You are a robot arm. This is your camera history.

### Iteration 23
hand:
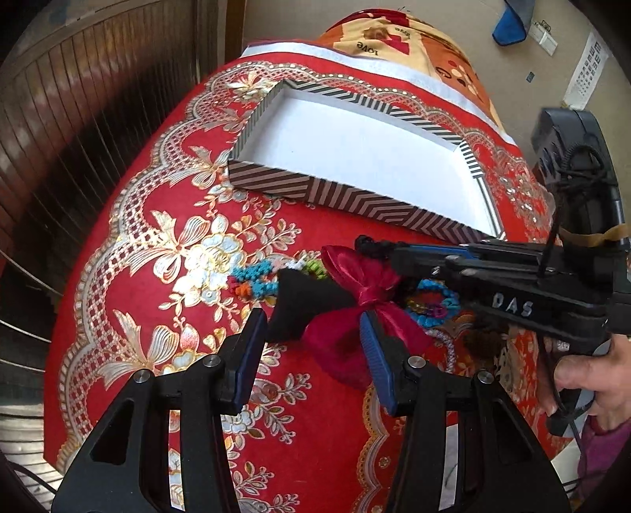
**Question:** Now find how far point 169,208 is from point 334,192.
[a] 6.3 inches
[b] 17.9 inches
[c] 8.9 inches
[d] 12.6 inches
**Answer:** a

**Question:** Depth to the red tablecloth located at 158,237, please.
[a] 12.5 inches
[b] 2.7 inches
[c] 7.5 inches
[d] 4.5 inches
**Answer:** c

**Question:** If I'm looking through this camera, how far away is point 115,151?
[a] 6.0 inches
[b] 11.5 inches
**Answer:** b

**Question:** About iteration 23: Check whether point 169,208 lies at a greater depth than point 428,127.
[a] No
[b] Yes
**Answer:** a


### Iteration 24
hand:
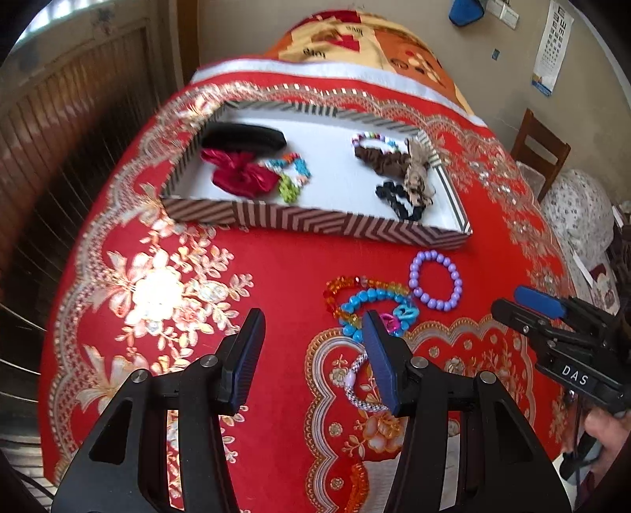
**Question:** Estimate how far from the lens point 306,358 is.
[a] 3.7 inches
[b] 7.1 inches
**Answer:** b

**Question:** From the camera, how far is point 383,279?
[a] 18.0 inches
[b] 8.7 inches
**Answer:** b

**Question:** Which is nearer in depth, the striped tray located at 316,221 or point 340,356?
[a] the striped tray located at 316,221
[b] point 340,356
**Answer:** b

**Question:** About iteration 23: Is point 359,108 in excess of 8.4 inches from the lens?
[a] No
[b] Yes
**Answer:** b

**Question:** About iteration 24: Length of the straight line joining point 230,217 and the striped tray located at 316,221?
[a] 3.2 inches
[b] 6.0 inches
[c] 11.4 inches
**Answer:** a

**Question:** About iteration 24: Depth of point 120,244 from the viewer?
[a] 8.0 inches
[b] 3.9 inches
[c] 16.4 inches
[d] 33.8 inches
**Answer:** a

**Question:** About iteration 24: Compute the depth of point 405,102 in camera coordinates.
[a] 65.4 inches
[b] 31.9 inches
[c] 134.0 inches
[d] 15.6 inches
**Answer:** d

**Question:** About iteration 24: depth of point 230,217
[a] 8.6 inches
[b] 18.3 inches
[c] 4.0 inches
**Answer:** a

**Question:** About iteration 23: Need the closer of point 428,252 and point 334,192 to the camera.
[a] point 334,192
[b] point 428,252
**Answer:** b

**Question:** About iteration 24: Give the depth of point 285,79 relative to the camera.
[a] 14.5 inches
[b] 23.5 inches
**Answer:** a

